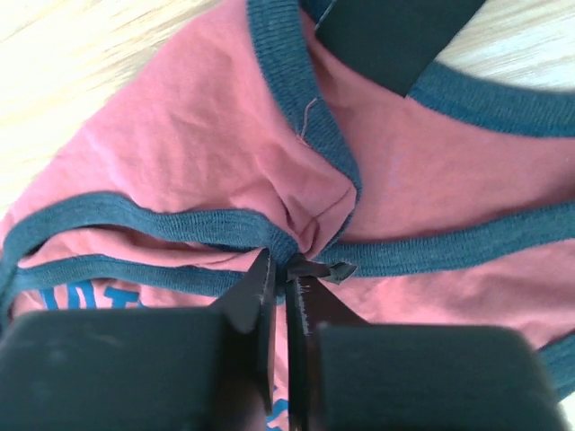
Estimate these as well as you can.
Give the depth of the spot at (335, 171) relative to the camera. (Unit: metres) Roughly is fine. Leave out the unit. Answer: 0.13
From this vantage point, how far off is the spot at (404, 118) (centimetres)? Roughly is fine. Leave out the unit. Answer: 13
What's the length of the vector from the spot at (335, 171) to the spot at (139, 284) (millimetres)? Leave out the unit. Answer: 116
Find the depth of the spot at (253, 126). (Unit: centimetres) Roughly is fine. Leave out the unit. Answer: 13
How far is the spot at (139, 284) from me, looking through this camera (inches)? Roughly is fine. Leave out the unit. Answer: 7
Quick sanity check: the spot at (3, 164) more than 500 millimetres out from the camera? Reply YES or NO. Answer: NO.
